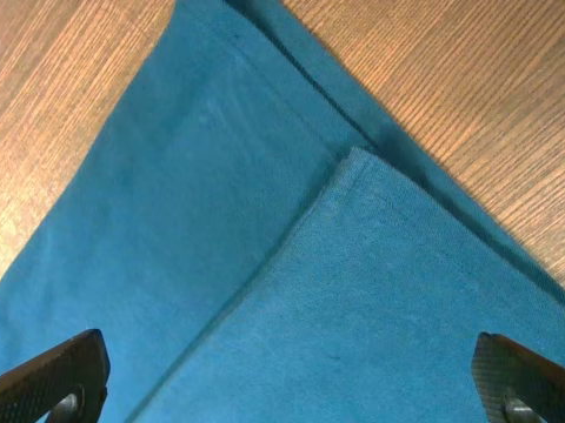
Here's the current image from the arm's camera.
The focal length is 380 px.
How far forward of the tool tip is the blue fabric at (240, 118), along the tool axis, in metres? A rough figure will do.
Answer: 0.17 m
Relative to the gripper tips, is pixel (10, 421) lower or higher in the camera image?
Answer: Lower
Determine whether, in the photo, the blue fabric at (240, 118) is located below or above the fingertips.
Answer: Above
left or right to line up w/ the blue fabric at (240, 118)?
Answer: Left
